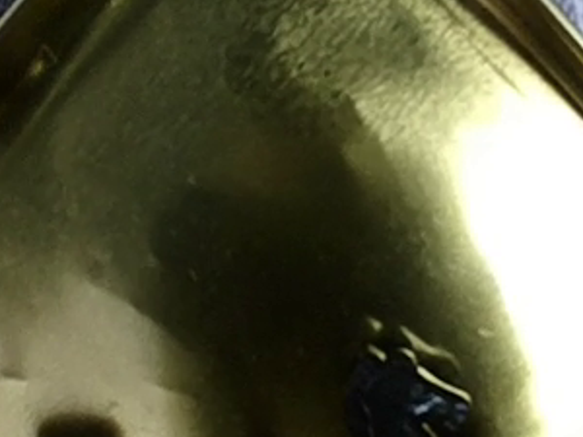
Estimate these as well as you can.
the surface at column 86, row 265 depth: 89 millimeters
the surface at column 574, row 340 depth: 91 millimeters
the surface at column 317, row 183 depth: 84 millimeters
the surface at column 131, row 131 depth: 83 millimeters
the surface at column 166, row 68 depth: 80 millimeters
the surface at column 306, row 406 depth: 95 millimeters
